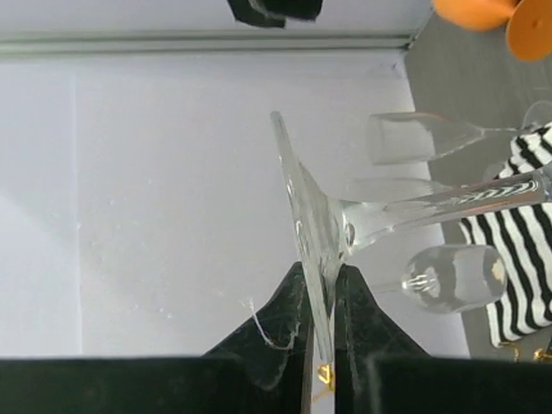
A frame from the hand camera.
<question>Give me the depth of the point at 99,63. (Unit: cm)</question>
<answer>Around 86.9 cm.</answer>
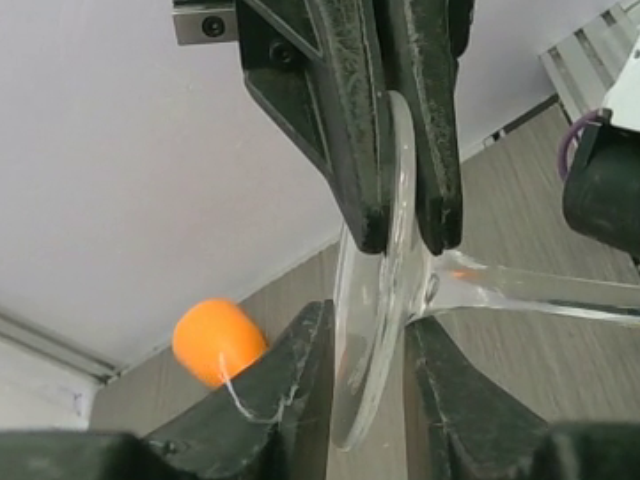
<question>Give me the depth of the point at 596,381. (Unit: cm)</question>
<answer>Around 47.2 cm.</answer>
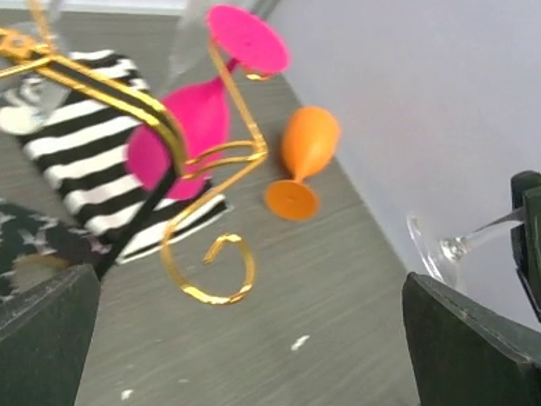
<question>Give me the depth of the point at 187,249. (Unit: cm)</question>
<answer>Around 65.3 cm.</answer>
